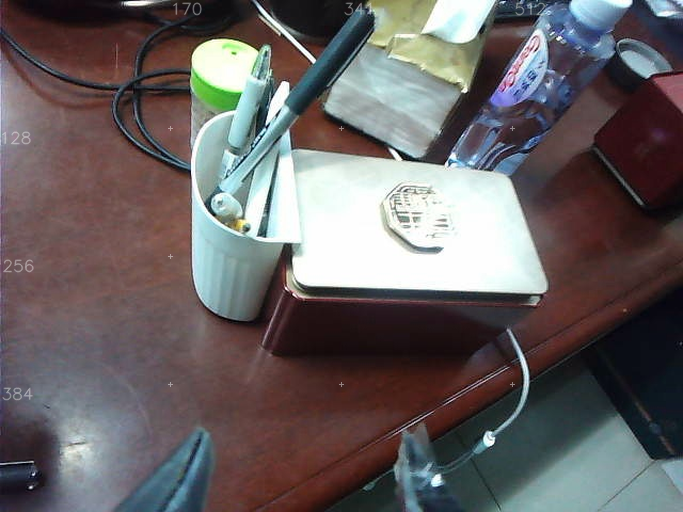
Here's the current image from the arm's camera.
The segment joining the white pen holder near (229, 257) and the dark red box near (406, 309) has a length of 9.9 cm.
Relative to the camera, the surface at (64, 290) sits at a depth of 29.2 cm.
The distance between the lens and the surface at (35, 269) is 29.3 cm.
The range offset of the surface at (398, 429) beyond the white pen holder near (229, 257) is 6.0 cm.
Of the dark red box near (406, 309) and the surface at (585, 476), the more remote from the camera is the surface at (585, 476).
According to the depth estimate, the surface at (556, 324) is 38.9 cm from the camera.
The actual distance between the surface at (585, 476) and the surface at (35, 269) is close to 124.2 cm.
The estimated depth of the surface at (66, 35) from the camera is 40.1 cm.
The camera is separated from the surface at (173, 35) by 43.7 cm.
